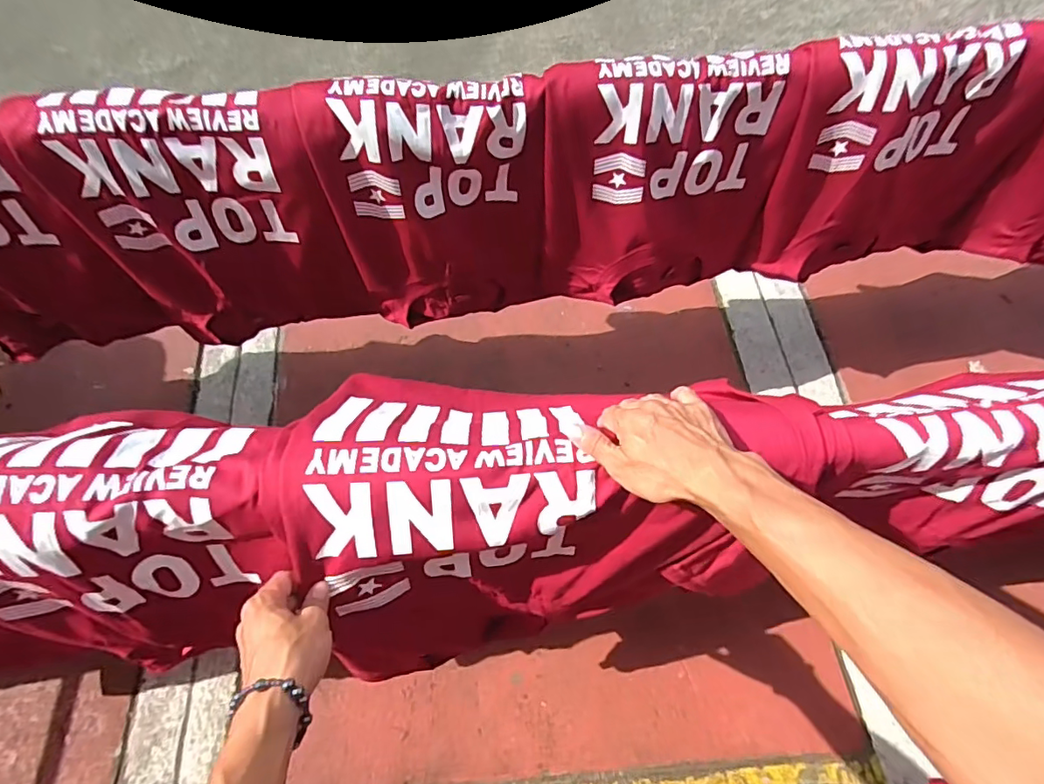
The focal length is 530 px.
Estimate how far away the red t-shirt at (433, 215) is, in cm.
74.4
